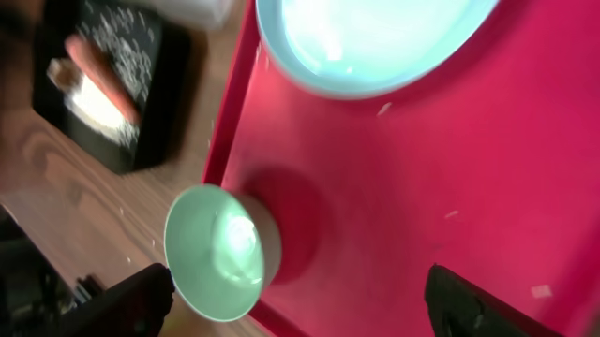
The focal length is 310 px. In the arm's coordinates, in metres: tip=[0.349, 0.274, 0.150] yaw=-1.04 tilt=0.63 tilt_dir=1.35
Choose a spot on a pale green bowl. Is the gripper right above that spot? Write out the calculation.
Pale green bowl: pixel (221, 233)
Where the gripper would land: (392, 211)
Gap right in the image ≈ -0.171 m
Gap up in the image ≈ -0.037 m
Image right, in the arm's axes = (cos(yaw), sin(yaw)) = (cos(-1.04), sin(-1.04)) = (0.506, -0.862)
Image up, in the arm's axes = (-sin(yaw), cos(yaw)) = (0.862, 0.506)
Move = gap right * image right + gap up * image up = -0.171 * (0.506, -0.862) + (-0.037) * (0.862, 0.506) = (-0.118, 0.129) m
Goal = tip + move = (0.349, 0.274) + (-0.118, 0.129) = (0.231, 0.403) m
Length of the move = sqrt((-0.118)^2 + 0.129^2) = 0.175 m
Lined up (within 0.02 m)? 0.175 >= 0.02, so no
